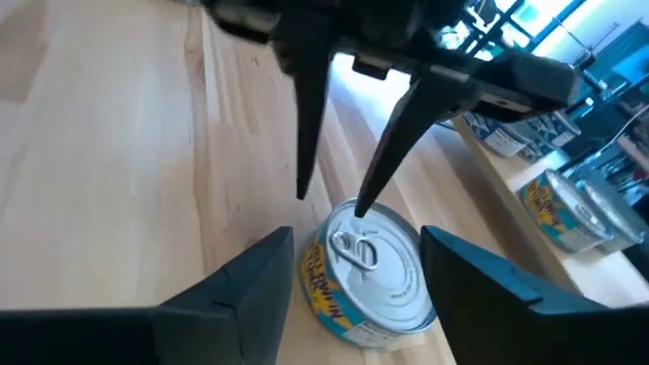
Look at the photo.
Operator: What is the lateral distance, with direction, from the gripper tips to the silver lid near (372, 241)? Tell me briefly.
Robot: 1.3 cm right.
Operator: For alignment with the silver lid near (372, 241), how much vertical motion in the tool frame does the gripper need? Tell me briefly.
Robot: 4.3 cm down in the tool frame.
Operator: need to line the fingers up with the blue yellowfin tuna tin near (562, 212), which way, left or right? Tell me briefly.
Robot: Should be right.
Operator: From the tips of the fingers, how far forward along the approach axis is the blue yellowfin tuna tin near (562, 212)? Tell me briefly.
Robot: That'd be 17.8 cm.
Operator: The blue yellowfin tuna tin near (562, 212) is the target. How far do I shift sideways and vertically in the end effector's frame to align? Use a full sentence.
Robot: It's 20.2 cm right and 7.5 cm down in the gripper's frame.
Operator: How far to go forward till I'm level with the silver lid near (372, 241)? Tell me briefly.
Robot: 7.2 cm or so.
